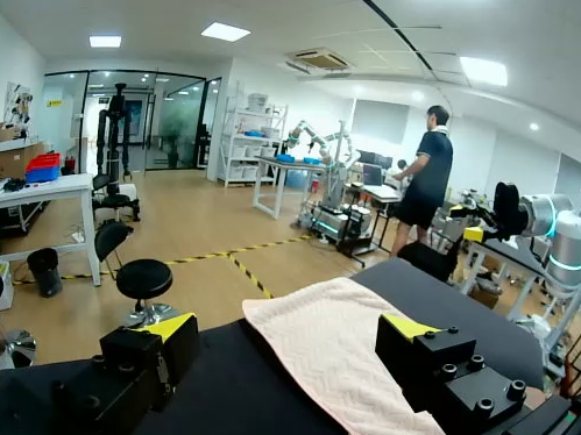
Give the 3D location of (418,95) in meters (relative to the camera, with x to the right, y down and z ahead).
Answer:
(2.061, -1.962, 3.230)

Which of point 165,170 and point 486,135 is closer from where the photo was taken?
point 486,135

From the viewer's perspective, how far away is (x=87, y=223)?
1141 millimetres

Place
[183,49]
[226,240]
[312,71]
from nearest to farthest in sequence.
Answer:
[226,240]
[183,49]
[312,71]

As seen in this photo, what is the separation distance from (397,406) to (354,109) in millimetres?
5291

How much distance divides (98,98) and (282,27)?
11.360 ft

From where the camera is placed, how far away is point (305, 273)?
6.753 ft

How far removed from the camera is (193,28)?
2293mm

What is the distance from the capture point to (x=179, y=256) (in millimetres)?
1908

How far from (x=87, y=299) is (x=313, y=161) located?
321.4 centimetres

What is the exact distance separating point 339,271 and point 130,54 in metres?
4.74

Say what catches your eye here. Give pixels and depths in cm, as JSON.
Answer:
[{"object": "towel", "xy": [356, 372], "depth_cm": 34.6}]

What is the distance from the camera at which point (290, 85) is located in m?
4.03

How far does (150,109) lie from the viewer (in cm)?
388.5

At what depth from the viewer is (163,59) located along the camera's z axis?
3433 mm

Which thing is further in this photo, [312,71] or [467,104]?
[312,71]

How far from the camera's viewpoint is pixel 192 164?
4.88 metres

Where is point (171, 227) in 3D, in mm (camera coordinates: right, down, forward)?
(-1241, 99, 2374)
